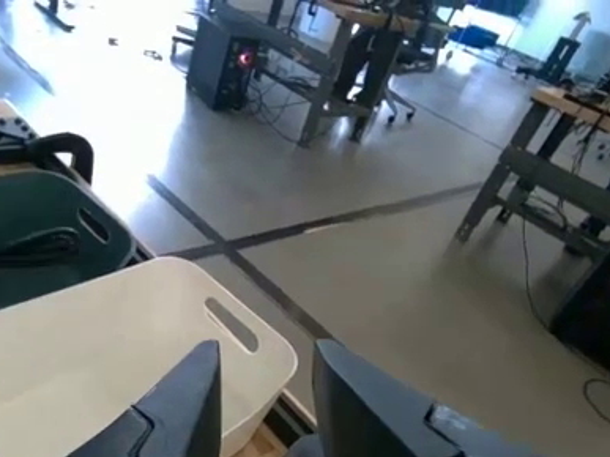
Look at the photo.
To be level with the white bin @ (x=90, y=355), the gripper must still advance 0.243 m.
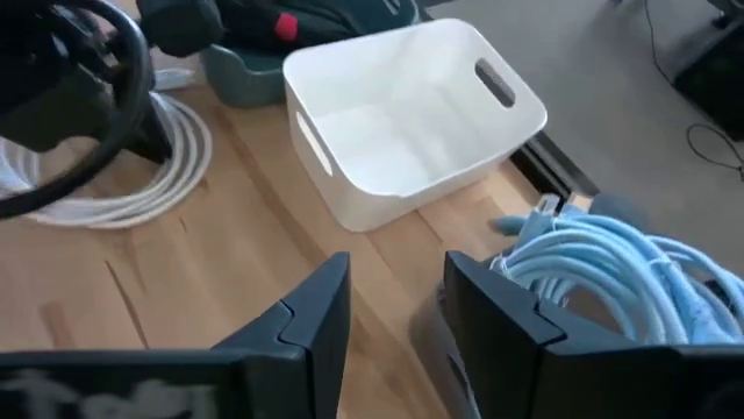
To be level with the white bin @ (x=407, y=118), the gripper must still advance 0.304 m.
